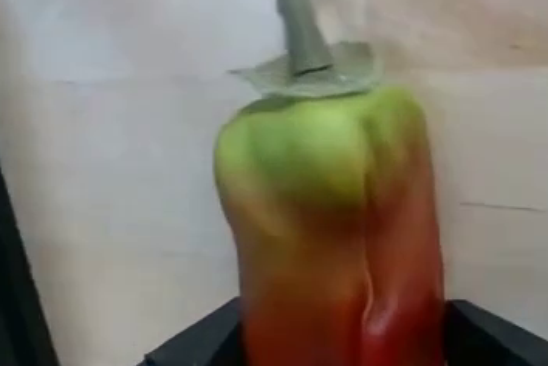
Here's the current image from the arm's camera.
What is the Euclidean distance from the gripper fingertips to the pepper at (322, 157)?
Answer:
It measures 4.4 centimeters.
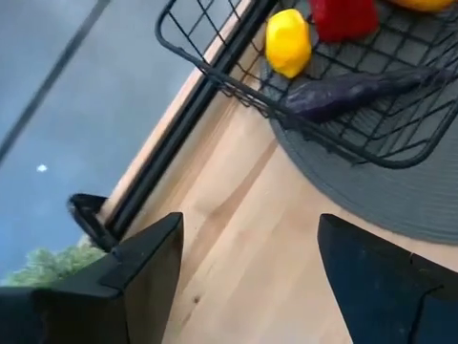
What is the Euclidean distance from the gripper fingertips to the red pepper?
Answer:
It measures 28.0 centimeters.
